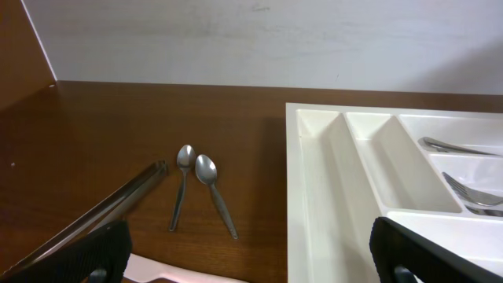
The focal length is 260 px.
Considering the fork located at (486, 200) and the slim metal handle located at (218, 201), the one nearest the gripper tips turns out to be the slim metal handle.
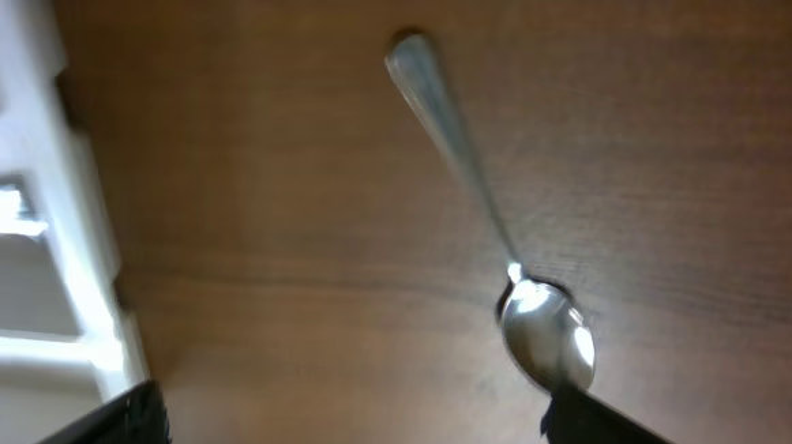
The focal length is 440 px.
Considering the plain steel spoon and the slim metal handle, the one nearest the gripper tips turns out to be the slim metal handle.
